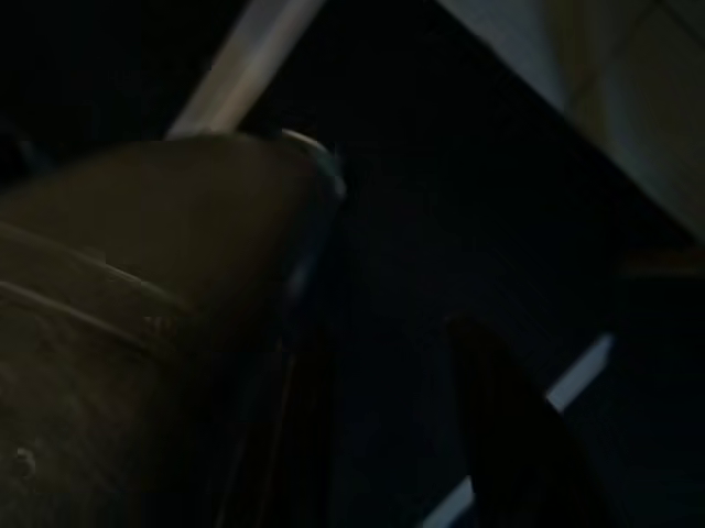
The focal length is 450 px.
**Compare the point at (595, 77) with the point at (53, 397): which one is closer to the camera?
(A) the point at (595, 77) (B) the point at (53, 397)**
B

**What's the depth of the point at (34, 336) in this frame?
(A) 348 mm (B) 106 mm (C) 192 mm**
B

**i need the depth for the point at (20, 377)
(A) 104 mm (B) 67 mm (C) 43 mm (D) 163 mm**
A

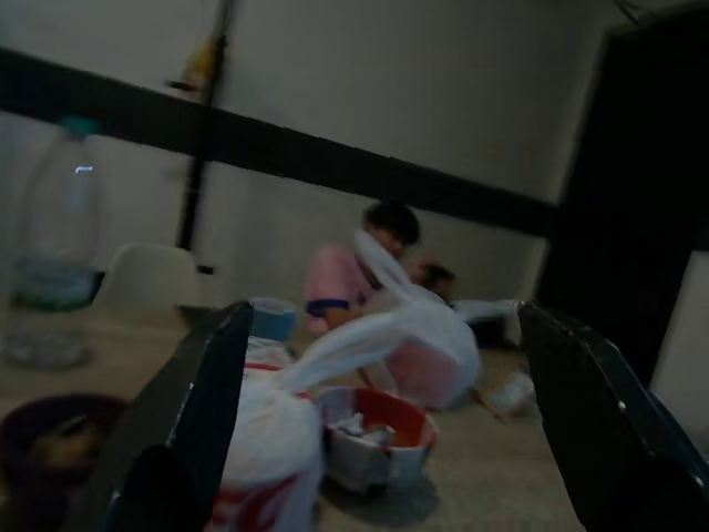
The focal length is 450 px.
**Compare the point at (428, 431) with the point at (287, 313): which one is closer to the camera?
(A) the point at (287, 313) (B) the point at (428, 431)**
B

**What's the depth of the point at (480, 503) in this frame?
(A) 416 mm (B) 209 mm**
A

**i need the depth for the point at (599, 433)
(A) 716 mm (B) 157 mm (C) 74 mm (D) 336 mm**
C

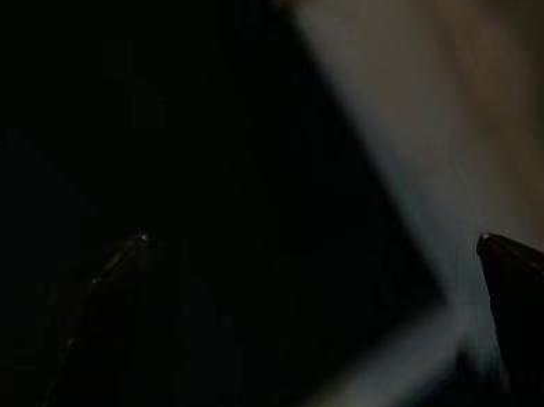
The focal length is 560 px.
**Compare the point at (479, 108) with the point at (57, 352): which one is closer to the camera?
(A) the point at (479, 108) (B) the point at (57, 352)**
B

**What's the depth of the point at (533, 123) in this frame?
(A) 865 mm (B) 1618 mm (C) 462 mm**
A

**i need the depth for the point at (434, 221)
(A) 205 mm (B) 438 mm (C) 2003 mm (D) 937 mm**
D

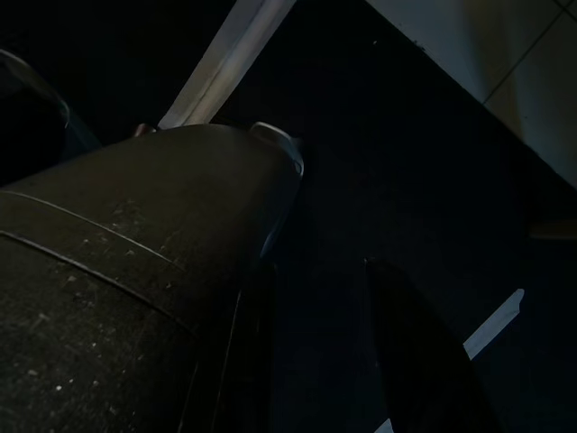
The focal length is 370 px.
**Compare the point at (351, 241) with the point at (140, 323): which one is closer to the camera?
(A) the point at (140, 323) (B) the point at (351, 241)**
A

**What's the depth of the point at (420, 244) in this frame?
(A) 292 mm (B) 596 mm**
B

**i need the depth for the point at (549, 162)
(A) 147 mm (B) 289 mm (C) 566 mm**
C

